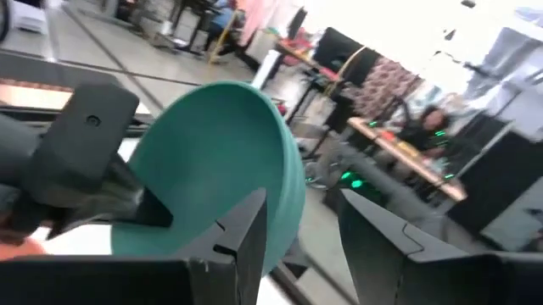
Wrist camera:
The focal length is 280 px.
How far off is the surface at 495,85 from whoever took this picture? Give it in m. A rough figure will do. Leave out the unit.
3.21

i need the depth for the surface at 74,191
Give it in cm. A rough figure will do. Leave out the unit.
15

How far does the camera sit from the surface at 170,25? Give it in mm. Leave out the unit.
4111

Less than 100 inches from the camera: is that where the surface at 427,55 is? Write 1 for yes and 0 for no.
0

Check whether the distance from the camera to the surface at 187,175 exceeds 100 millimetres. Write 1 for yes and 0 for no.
1

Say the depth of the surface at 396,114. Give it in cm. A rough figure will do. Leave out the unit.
328

